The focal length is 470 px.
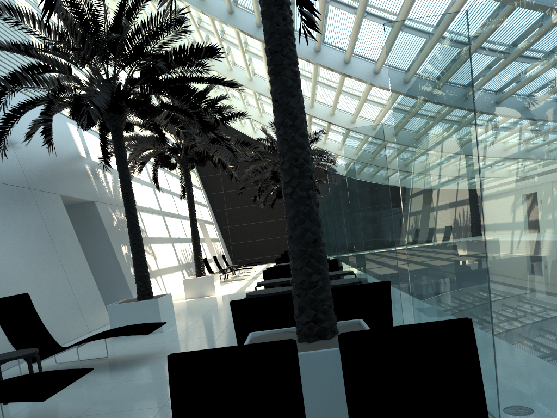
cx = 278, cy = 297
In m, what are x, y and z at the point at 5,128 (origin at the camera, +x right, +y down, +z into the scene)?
(-5.09, -3.15, 8.85)

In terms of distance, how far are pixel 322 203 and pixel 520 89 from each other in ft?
30.0

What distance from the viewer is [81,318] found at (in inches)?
402

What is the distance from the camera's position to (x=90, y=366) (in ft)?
22.4

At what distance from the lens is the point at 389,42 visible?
9.64ft

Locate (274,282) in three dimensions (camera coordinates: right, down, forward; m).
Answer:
(-0.07, -0.24, 7.73)

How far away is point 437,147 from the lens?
3002 mm

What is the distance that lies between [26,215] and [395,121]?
8733 millimetres

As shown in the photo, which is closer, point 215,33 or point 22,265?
point 22,265

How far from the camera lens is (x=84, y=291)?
1079 cm

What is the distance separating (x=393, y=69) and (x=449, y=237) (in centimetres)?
111

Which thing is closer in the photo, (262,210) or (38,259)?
(38,259)

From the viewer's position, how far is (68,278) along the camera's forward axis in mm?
10264

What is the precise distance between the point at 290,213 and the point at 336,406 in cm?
145

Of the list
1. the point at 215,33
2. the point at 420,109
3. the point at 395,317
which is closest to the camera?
the point at 420,109

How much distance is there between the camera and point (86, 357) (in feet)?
24.7

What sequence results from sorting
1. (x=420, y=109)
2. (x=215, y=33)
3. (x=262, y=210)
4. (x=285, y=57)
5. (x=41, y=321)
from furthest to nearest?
(x=262, y=210)
(x=215, y=33)
(x=41, y=321)
(x=285, y=57)
(x=420, y=109)

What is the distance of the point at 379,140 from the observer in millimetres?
5742

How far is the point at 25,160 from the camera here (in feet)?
33.7

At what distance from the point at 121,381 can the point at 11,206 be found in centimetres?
545

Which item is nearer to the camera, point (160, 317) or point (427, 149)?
point (427, 149)

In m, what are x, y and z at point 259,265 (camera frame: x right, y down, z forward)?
(-1.28, -2.15, 32.40)

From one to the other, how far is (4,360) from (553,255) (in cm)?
543
